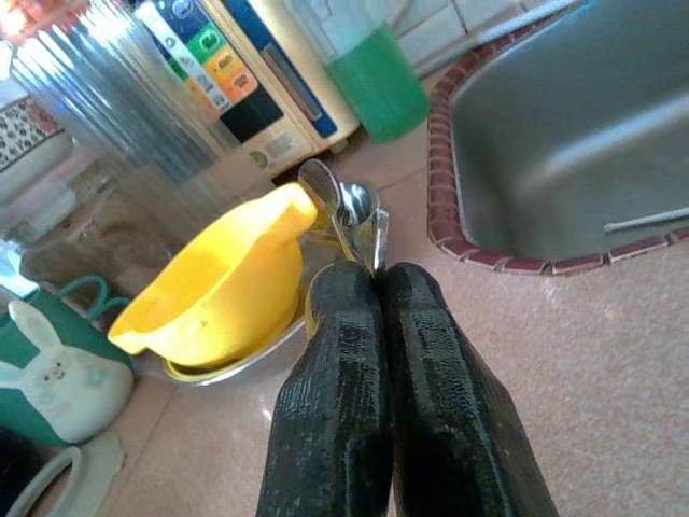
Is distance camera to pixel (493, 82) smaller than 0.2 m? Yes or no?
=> no
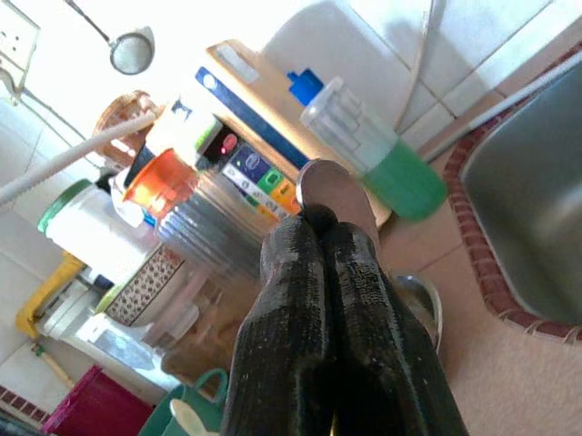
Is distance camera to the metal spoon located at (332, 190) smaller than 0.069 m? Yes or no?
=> no
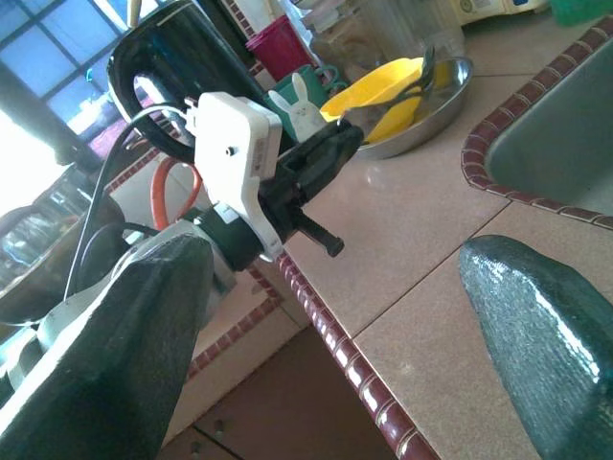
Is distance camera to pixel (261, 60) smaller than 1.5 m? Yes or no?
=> yes
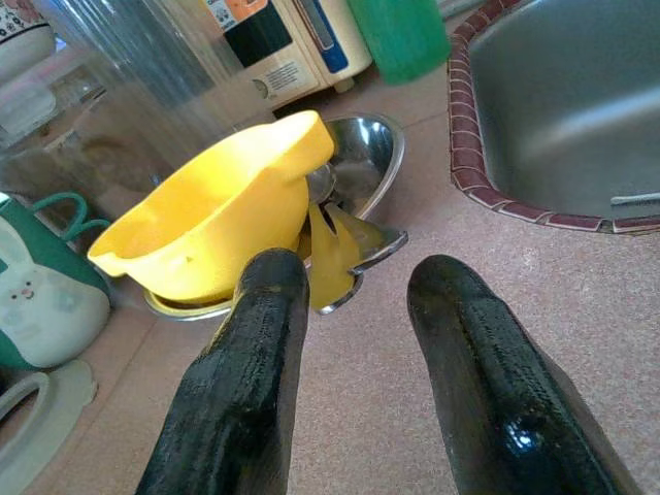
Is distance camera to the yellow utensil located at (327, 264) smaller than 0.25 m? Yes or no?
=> yes
